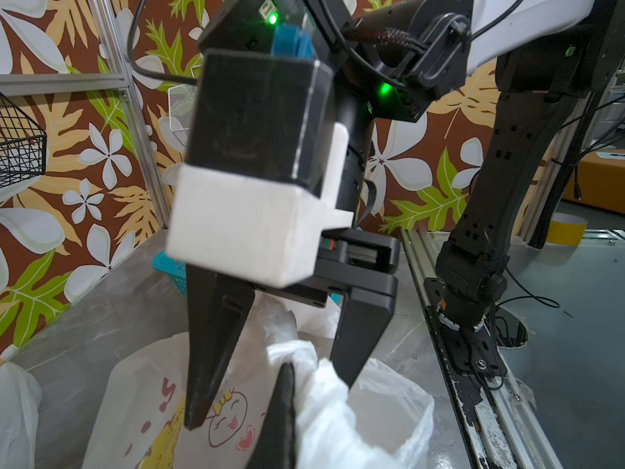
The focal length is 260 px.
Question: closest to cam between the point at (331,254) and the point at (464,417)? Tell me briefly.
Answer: Pretty sure it's the point at (331,254).

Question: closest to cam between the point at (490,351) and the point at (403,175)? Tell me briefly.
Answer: Pretty sure it's the point at (490,351).

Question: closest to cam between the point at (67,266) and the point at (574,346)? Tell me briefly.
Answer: Pretty sure it's the point at (574,346).

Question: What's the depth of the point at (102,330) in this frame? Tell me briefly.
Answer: It's 461 mm away.

